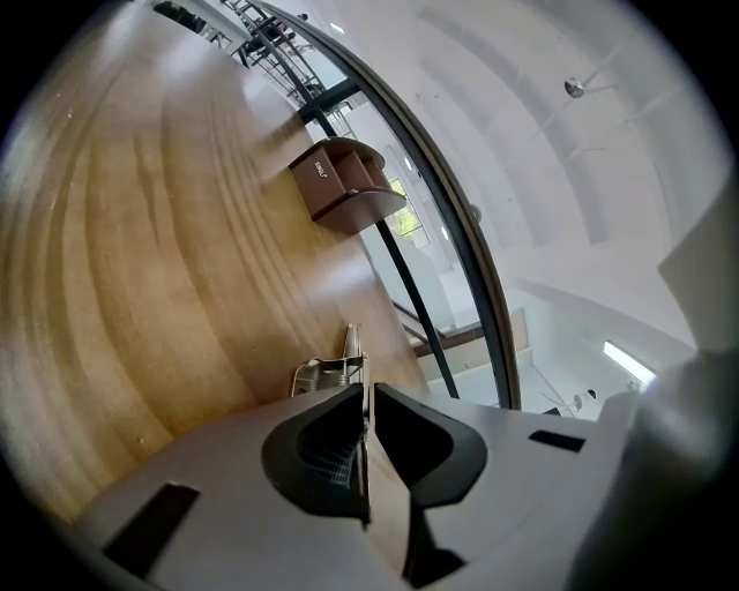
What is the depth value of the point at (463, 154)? 3589 millimeters from the camera.
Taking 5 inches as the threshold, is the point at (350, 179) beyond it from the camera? yes
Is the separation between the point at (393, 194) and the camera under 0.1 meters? no
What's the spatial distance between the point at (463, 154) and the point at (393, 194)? Around 5607 millimeters, point to point.
